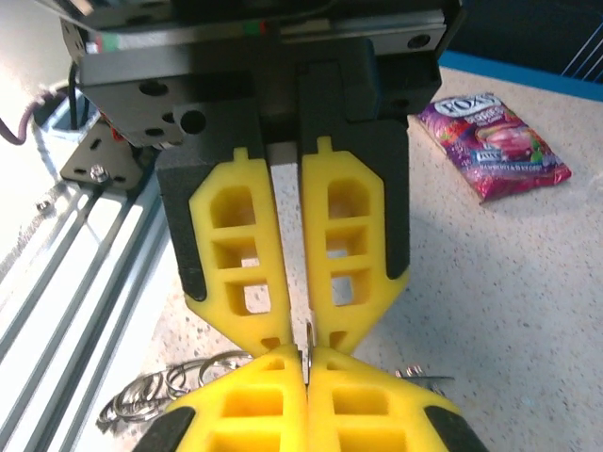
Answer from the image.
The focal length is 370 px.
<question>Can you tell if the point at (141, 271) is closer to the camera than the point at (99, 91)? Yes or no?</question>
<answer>No</answer>
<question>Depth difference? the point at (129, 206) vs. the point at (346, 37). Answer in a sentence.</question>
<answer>The distance from the camera to the point at (129, 206) exceeds that to the point at (346, 37) by 0.23 m.</answer>
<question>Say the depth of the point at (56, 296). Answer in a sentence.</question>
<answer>The estimated depth of the point at (56, 296) from the camera is 0.27 m.</answer>
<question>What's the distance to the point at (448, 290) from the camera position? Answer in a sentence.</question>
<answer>From the viewpoint of this photo, the point at (448, 290) is 0.32 m away.</answer>
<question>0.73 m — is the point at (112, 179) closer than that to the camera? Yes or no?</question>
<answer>Yes</answer>
